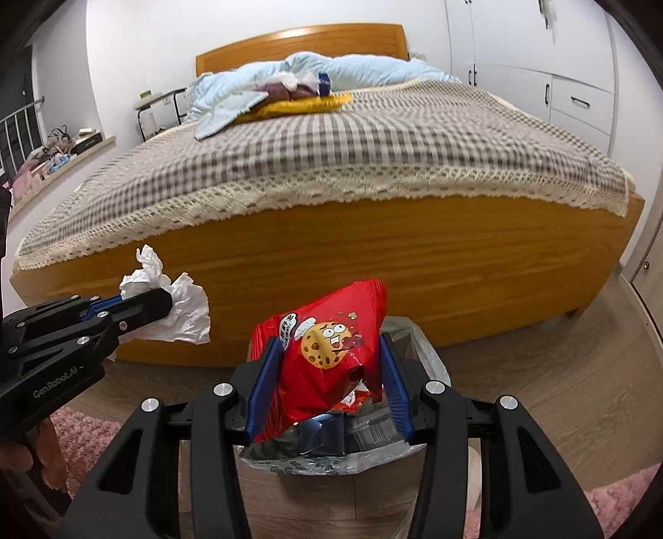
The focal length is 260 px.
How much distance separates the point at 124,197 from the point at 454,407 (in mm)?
373

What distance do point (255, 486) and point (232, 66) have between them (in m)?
2.509

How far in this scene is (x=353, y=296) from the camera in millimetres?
129

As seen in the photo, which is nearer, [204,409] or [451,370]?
[204,409]

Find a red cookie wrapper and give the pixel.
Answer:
(323, 356)

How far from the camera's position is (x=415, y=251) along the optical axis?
28.8cm

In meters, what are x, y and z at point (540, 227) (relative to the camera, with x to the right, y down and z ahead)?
(0.291, -0.066, 0.259)

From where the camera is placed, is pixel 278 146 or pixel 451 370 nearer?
pixel 278 146

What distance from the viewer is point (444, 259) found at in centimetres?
29.8

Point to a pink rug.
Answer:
(83,430)

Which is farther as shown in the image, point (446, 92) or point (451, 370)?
point (446, 92)

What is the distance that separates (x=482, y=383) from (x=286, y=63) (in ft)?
4.509

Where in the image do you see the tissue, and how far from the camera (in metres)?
[182,311], 0.138 metres

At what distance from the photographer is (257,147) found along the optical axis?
0.224m

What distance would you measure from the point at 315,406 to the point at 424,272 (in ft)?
0.833

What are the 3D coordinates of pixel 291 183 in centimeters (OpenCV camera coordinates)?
(-3.6, -8.6, 22.9)

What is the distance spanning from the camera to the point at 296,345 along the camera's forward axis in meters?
0.110

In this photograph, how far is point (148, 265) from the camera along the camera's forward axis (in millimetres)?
124

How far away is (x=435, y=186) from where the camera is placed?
0.227 metres

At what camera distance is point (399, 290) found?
334mm
